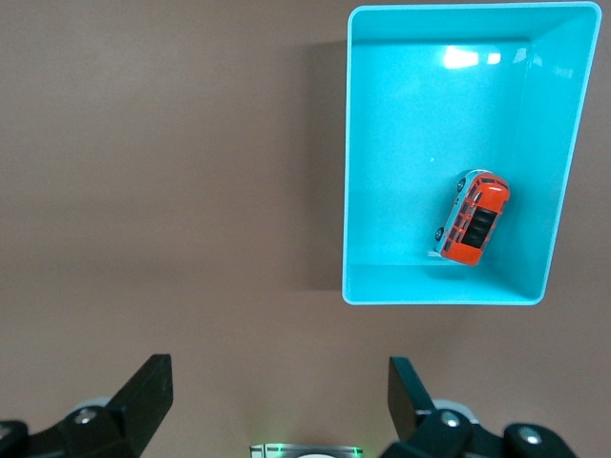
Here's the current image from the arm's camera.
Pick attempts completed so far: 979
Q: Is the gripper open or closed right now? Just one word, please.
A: Open
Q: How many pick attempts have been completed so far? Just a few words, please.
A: 979 pick attempts
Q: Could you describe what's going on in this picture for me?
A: A bright blue rectangular bin sits on a plain brownish surface, with a small orange and light blue toy vehicle lying inside it. Two black gripper fingers reach in from the bottom corners, and part of a device with green markings shows at the bottom edge.
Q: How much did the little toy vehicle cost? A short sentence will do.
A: I can't tell its price from a photo.
Q: From where the camera stands, is the bus at (474, 218) or pixel (562, 406) closer?
A: bus at (474, 218)
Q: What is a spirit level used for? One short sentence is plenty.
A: It checks whether a surface is perfectly horizontal or vertical.
